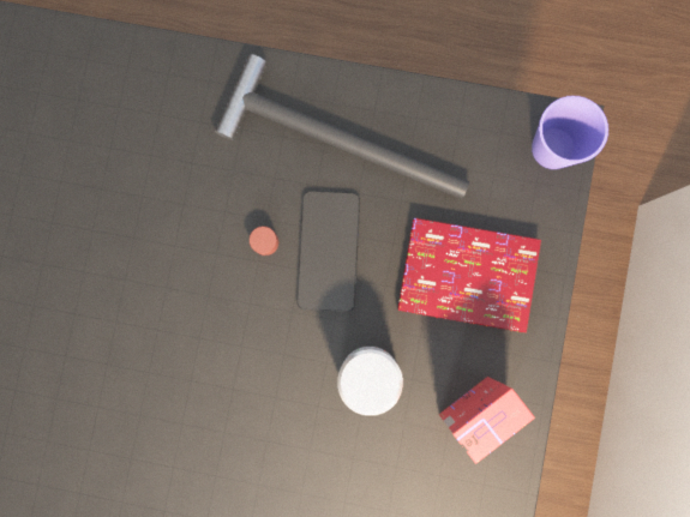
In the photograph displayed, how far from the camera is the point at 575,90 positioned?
5.384 feet

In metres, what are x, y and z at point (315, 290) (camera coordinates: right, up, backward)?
(-0.038, -0.041, -0.980)

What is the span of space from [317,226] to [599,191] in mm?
861

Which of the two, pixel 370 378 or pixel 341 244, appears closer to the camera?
pixel 370 378

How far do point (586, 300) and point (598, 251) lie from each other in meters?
0.107

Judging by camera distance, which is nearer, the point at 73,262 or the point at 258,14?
the point at 73,262

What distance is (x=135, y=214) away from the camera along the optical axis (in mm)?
1003

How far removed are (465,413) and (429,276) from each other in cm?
18.2

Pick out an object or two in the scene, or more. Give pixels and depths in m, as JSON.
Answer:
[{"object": "box", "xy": [469, 275], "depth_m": 0.959}, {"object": "hammer", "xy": [325, 132], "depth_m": 0.978}, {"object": "cylinder", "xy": [264, 240], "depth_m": 0.968}, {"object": "cup", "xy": [569, 132], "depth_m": 0.985}]

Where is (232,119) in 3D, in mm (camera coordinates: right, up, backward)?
(-145, 178, -983)

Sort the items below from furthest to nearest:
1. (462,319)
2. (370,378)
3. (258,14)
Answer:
(258,14) > (462,319) > (370,378)

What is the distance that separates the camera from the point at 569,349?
1.599m

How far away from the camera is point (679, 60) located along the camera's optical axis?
1640mm

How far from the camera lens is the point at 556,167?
0.966m

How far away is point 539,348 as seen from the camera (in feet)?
3.197

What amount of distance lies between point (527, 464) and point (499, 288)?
224mm

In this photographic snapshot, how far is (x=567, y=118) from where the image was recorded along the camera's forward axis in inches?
37.62

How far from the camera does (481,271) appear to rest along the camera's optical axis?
959 mm
